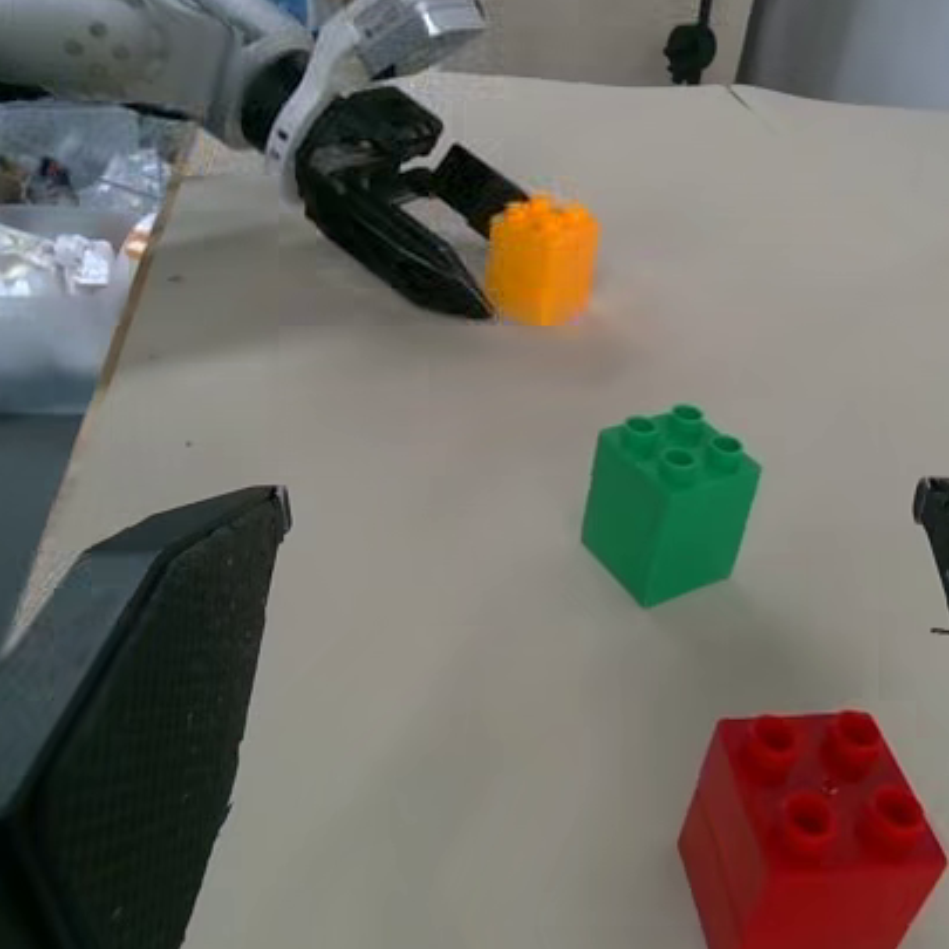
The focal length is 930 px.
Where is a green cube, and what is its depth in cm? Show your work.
Position in the image: (668, 483)
Edge pixels: (588, 490), (747, 521)
Span in pixels = sqrt((747 - 588)**2 + (521 - 490)**2) = 162 px
True span ~ 4.3 cm
Distance from the camera = focal length * true span / span in pixels = 930 * 4.3 / 162 = 24.7 cm
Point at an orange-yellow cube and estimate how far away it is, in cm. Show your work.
Position in the image: (544, 244)
Edge pixels: (534, 324), (548, 199)
Span in pixels = sqrt((548 - 534)**2 + (324 - 199)**2) = 126 px
True span ~ 5.0 cm
Distance from the camera = focal length * true span / span in pixels = 930 * 5.0 / 126 = 36.9 cm
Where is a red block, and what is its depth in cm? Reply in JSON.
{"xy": [816, 861], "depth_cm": 14.3}
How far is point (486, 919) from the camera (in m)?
0.165
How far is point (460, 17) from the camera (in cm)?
35.7
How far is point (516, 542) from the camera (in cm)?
25.8
